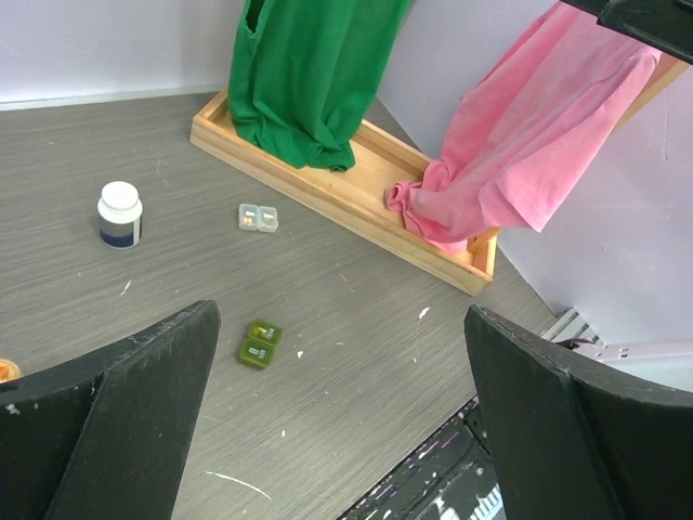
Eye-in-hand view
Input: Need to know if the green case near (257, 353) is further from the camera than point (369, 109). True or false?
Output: false
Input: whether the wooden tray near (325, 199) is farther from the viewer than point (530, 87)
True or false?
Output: true
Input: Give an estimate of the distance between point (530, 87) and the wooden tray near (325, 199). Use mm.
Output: 351 mm
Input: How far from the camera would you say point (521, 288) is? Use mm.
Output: I'd say 849 mm.
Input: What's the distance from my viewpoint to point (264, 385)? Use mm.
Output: Point (264, 385) sits about 544 mm away.
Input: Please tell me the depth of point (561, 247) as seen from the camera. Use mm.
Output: Somewhere near 855 mm.
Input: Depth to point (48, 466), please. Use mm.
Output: It's roughly 64 mm from the lens.
